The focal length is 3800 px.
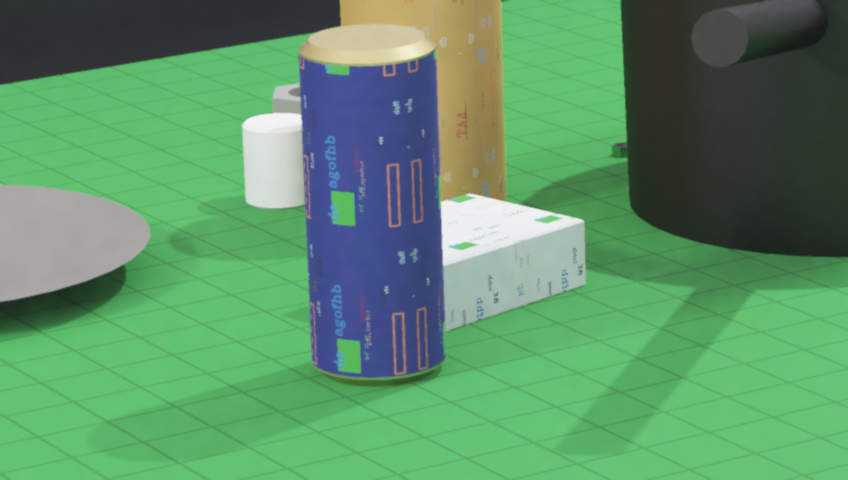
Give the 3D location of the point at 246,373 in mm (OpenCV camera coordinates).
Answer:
(-70, 53, 1498)

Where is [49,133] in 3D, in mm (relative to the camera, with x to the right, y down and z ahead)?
(-185, -53, 1875)

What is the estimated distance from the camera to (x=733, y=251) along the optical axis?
5.377 feet

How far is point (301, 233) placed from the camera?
1.688 m

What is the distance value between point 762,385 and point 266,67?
59.1cm

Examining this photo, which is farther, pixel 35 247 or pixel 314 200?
pixel 35 247

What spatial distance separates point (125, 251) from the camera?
1614 mm

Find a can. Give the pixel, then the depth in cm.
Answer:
(373, 204), 145.2 cm

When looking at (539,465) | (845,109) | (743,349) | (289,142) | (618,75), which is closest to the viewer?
(539,465)

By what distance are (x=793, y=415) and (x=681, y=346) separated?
0.314 feet

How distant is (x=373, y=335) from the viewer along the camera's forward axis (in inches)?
57.75

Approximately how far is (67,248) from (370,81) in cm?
25.9

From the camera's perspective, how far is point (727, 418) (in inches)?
56.18

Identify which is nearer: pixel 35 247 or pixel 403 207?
pixel 403 207

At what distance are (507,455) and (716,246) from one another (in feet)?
0.920

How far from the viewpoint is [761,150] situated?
5.318 feet

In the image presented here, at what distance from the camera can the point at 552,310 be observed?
5.136ft

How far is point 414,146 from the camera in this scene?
1.452 m
